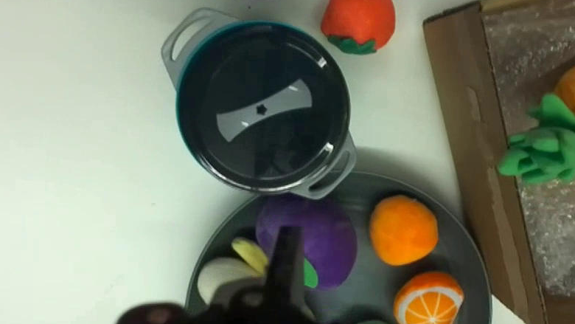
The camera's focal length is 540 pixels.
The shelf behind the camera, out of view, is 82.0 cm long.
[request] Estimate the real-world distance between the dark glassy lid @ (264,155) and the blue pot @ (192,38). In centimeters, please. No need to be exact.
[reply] around 9 cm
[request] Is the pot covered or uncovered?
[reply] The pot is covered, with its lid in place.
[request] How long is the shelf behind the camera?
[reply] The shelf behind the camera is 82.0 cm long.
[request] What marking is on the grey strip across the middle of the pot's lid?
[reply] There is a small dark flower-like or star-like mark in the middle of the strip.
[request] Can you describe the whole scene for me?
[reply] A pot sits on a white surface beside a dark round plate or pan holding toy-like produce, including a purple piece and orange pieces. A red tomato-like item lies near the pot, and a brown cardboard box with clear plastic and more toy-like produce is on the right. Part of a dark gripper shows at the bottom.
